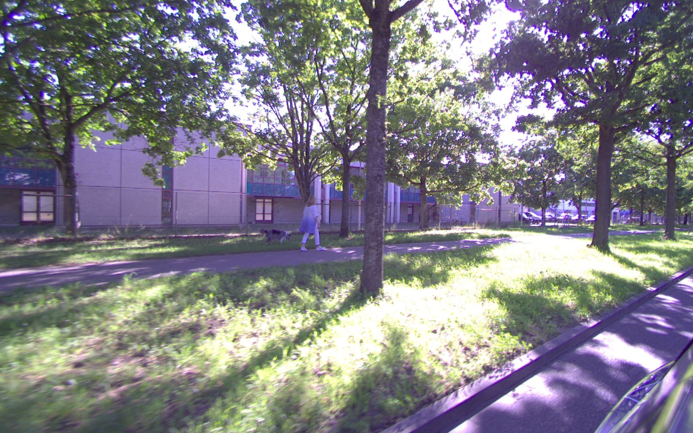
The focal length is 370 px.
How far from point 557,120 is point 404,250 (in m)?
7.19

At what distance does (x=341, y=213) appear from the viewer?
1730 inches

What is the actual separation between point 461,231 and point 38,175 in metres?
28.5

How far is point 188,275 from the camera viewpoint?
21.4 ft

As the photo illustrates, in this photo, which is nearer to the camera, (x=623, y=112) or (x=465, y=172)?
(x=623, y=112)

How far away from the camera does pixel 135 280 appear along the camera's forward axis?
599cm

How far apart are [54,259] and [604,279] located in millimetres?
11633

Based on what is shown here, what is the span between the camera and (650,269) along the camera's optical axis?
8.84 m

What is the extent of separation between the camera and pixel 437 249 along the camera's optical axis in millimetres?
11733

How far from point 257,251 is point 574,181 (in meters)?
29.7

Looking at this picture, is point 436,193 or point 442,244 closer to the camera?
point 442,244

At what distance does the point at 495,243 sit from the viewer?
1532cm

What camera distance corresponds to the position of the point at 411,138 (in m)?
18.3

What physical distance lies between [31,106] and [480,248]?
16252 millimetres

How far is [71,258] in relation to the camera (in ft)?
26.0

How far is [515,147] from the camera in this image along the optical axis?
40.2 meters

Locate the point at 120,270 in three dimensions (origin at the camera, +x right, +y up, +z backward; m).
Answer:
(-4.30, -1.00, -6.93)

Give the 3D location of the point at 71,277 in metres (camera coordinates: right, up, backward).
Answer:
(-4.75, -1.01, -6.27)

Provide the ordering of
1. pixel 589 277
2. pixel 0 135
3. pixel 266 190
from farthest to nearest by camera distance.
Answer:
pixel 266 190 → pixel 0 135 → pixel 589 277

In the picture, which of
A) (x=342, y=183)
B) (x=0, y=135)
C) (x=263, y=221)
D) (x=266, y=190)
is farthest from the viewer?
(x=342, y=183)

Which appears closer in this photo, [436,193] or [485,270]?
[485,270]

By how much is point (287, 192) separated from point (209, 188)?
10694 millimetres

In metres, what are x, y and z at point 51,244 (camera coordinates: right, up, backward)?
(-8.44, -0.79, -10.39)
